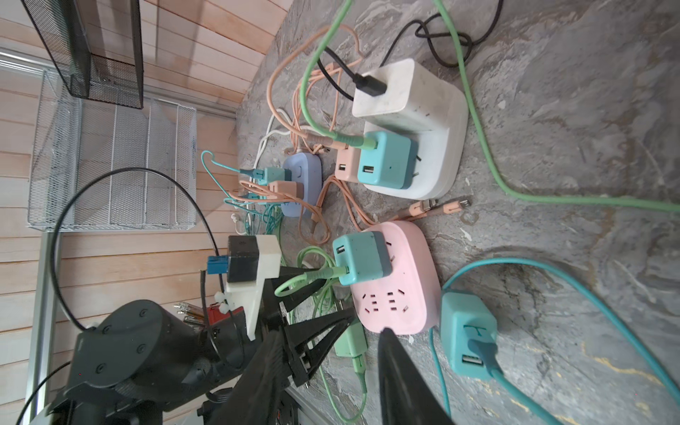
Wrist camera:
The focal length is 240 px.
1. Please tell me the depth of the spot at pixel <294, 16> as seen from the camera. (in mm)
Around 471 millimetres.
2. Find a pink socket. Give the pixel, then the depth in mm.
<401, 290>, 215 millimetres
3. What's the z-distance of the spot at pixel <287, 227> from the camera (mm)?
Around 481 millimetres.
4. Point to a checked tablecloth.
Not visible.
